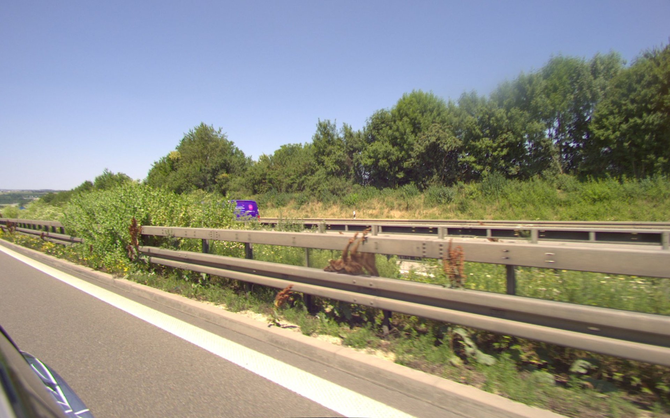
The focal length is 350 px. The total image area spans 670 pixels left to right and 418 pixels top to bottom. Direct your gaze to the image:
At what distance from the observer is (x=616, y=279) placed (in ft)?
10.5

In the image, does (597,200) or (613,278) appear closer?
(613,278)

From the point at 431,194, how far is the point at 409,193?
7.25 feet

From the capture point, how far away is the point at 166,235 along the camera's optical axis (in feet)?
23.4

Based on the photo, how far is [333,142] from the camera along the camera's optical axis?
139ft

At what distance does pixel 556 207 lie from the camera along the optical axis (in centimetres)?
2227

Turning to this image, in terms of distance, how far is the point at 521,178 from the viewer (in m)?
27.6

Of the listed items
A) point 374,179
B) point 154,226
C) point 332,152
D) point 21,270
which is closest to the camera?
point 154,226

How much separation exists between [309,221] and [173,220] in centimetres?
322

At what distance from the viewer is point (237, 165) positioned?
198ft

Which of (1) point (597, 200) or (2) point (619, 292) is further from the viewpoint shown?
(1) point (597, 200)

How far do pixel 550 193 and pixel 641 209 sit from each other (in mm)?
4783

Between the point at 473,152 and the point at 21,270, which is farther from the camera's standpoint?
the point at 473,152

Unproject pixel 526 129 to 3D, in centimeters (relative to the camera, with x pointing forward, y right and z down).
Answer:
(2582, 1461, -564)

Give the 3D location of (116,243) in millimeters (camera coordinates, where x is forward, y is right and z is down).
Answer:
(7978, -4888, 792)

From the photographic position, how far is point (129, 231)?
688 cm

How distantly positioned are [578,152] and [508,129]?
495 centimetres

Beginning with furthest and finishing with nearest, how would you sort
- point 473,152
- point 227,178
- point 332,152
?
1. point 227,178
2. point 332,152
3. point 473,152

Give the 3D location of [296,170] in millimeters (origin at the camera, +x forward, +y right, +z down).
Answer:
(43022, -4174, -4546)

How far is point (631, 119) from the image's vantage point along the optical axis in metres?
20.8

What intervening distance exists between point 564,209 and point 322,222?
2036 cm

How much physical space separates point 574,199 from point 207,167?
5822cm

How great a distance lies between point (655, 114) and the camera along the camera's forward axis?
20.2 meters
